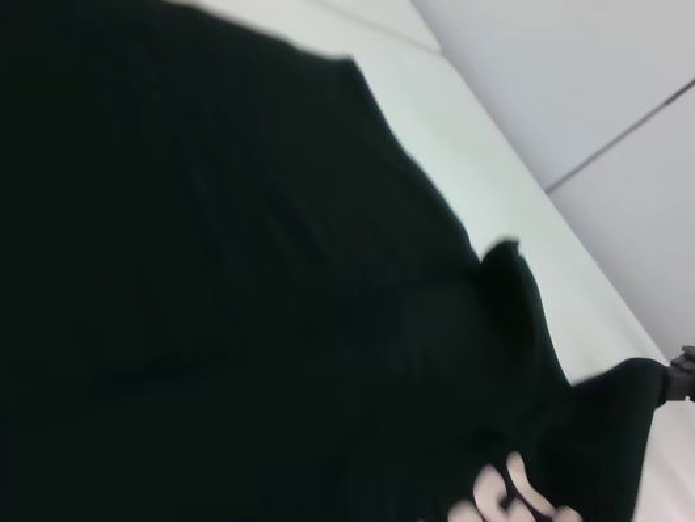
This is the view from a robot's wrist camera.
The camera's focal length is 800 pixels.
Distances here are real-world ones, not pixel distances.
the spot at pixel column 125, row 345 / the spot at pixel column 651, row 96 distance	76cm.
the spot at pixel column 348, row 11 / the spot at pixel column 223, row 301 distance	50cm.
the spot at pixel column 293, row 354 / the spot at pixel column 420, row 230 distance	21cm.
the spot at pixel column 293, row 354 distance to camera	36cm.
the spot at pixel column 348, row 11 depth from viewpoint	77cm.
